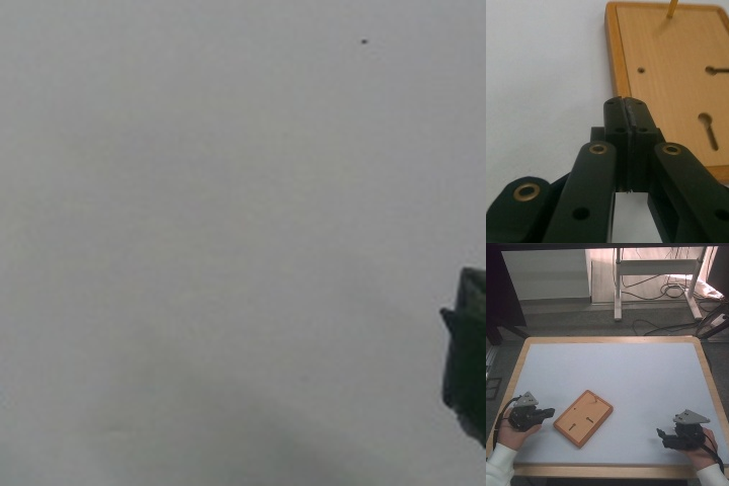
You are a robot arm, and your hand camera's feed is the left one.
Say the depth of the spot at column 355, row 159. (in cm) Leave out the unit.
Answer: 18.2
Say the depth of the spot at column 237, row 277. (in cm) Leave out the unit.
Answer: 15.4
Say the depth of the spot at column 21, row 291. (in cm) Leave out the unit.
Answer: 14.2
